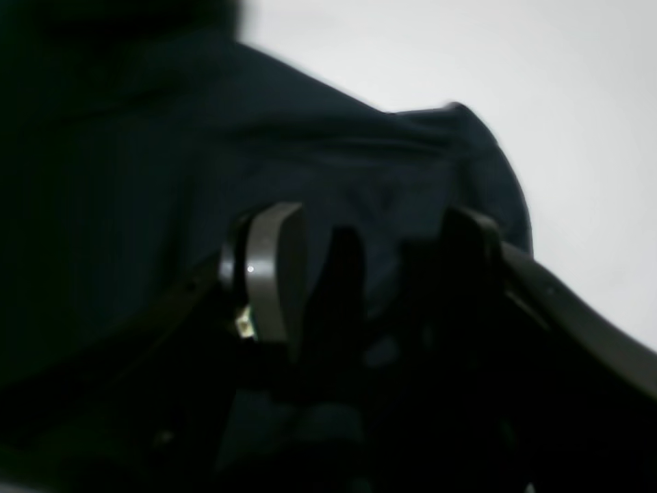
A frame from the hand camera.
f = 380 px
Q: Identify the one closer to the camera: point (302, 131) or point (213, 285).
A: point (213, 285)
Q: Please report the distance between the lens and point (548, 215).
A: approximately 19.2 cm
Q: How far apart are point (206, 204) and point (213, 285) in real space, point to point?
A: approximately 10.9 cm
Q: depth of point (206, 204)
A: approximately 18.3 cm
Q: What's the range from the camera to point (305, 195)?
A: approximately 17.4 cm
